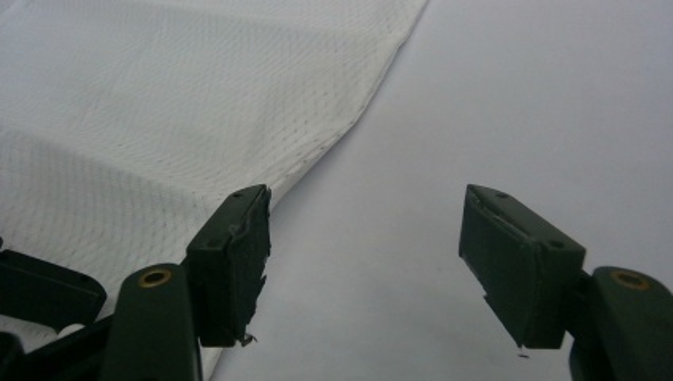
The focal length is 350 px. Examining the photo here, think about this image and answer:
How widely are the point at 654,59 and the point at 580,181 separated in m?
0.105

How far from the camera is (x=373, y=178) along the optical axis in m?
0.181

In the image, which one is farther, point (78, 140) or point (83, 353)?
point (78, 140)

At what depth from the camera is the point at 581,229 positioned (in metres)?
0.156

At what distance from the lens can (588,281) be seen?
0.068m

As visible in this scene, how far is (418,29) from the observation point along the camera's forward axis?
9.53 inches

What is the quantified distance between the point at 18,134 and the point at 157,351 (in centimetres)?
27.7

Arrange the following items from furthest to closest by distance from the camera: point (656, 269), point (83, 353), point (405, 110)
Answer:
point (405, 110) > point (656, 269) > point (83, 353)

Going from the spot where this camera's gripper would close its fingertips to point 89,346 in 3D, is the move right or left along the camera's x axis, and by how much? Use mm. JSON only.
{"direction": "left", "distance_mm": 57}

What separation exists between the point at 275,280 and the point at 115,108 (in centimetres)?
17.9

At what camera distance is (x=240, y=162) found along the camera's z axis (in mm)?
197

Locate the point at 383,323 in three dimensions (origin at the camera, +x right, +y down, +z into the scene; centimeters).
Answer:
(2.1, 5.6, 14.6)

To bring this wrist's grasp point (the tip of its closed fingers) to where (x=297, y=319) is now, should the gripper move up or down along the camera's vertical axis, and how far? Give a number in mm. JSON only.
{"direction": "down", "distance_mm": 48}

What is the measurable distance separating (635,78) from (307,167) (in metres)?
0.196

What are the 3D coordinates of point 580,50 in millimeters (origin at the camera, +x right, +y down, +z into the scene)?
(153, -88, 213)

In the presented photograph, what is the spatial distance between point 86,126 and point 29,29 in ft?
0.548

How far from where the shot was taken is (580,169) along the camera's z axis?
0.173 m

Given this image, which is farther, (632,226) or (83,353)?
(632,226)

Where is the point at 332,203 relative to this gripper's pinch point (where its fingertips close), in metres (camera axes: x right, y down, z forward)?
(-0.010, -0.002, 0.064)

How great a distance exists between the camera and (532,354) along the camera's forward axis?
0.444 ft

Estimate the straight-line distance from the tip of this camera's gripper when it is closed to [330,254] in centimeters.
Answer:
5.6

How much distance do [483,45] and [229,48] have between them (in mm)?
180

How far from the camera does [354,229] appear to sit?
16.8cm

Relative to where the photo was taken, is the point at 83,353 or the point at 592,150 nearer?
the point at 83,353

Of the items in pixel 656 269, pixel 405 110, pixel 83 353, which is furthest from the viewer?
pixel 405 110

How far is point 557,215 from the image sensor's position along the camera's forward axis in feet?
0.527

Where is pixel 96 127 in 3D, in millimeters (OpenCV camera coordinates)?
(-161, -43, 231)
